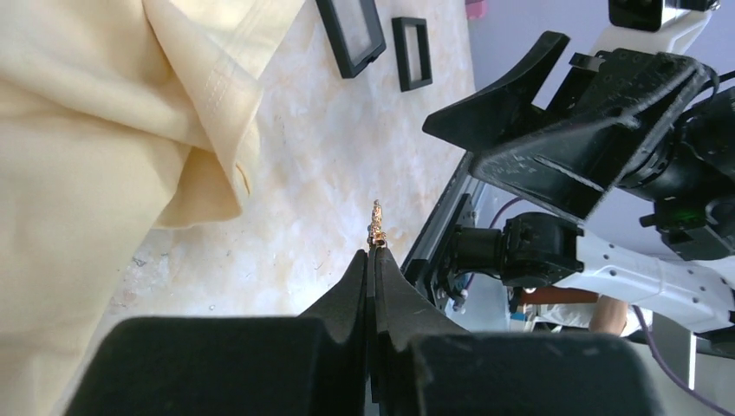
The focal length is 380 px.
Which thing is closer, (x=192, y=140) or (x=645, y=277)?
(x=192, y=140)

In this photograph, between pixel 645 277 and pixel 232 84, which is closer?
pixel 232 84

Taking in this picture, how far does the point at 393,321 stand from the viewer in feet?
0.257

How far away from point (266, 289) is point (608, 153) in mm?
214

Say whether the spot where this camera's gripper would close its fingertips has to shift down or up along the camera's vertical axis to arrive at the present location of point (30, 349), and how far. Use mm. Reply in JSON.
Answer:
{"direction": "down", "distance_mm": 27}

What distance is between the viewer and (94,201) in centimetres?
12.7

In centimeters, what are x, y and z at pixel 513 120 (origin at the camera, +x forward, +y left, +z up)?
(27.6, -10.4, 6.5)

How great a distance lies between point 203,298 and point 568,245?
15.62 inches

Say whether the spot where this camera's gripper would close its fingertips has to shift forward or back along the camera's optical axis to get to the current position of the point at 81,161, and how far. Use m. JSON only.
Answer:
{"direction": "back", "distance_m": 0.027}

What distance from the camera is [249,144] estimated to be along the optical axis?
6.31 inches

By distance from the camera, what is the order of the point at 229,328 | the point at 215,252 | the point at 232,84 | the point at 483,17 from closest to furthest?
the point at 229,328 < the point at 232,84 < the point at 215,252 < the point at 483,17

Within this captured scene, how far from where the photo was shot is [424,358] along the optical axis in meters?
0.033

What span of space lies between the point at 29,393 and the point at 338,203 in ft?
0.651

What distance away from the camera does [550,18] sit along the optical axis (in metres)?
0.579

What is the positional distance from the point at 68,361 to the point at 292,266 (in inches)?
4.97

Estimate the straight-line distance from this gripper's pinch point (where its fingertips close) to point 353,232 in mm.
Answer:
160

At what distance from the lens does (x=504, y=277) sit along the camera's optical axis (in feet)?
1.500

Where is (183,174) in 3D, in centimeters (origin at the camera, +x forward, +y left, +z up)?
(16.0, 8.2, 1.4)

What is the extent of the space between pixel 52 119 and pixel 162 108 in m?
0.032

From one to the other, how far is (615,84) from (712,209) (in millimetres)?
134

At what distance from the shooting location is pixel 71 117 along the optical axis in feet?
0.397

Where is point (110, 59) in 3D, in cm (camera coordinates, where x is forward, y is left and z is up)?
(13.5, 9.6, 5.4)

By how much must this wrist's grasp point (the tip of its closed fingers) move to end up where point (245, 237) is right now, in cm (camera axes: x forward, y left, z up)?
(6.0, 7.2, 0.3)

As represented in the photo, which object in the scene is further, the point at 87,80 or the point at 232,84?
the point at 232,84

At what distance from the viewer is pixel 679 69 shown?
7.42 inches

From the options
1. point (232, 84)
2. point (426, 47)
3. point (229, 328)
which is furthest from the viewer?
point (426, 47)

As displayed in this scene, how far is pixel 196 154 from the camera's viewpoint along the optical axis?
0.159 meters
